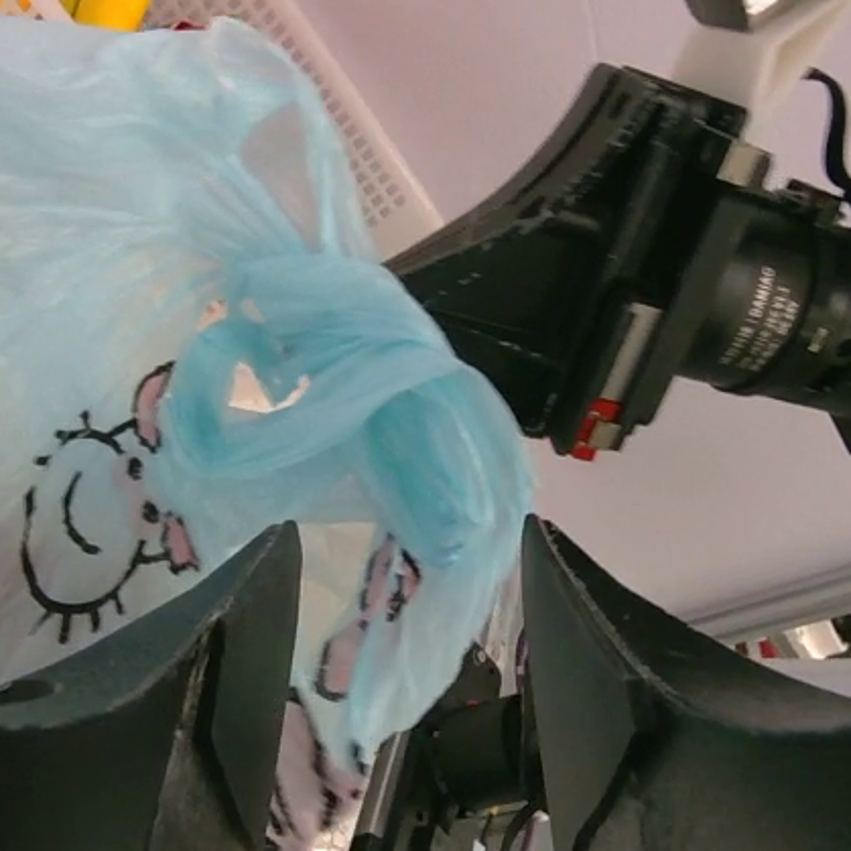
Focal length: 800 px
> Suppose two grippers wait at opposite side edges of the image. Which one, right or left, has the shorter reach to the yellow fruit @ (104, 11)?
Left.
> Measured horizontally, which side edge of the photo is a longer distance from the yellow fruit @ (104, 11): left or right?
Right.
> If you had to point to where the plastic bag @ (86, 336) is, would you point left or right of centre?
Left.
> If you ran np.flipud on the photo, which side would the plastic bag @ (86, 336) appear on, right or left?
Left.
